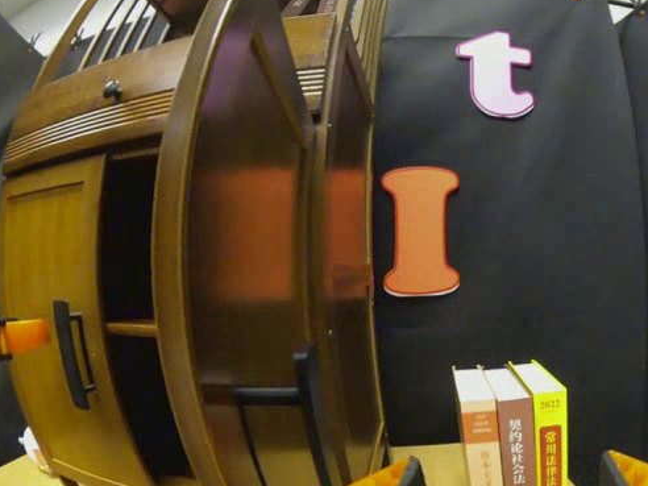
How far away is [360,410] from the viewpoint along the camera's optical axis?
558 millimetres

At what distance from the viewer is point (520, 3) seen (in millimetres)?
960

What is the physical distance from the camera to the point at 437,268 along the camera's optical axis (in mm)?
914

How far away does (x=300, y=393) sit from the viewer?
0.161 m

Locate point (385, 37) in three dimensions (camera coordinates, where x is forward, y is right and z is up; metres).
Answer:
(0.999, 0.108, 0.617)

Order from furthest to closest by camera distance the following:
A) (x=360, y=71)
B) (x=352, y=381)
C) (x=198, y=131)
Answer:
(x=360, y=71) → (x=352, y=381) → (x=198, y=131)

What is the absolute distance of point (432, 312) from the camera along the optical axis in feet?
3.004

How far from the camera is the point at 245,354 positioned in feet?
0.665

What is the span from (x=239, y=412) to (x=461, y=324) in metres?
0.819

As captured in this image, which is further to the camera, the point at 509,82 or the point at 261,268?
the point at 509,82

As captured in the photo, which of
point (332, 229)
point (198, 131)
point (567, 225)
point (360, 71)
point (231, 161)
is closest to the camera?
point (198, 131)

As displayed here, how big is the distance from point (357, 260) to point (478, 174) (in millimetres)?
456

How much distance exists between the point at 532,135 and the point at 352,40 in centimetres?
61.6

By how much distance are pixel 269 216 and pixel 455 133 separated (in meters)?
0.791

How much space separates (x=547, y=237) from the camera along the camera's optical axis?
0.872 meters

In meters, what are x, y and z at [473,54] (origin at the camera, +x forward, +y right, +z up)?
(0.950, 0.341, 0.568)

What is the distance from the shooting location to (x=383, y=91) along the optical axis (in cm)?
97.6

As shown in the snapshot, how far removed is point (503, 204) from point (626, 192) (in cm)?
33.4

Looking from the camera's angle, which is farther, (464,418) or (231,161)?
(464,418)

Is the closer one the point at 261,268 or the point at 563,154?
the point at 261,268

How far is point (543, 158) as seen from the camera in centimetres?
89.0

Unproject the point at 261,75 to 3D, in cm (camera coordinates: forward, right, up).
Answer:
(22.2, -4.4, 10.4)

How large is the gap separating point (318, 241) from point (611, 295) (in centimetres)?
80.8
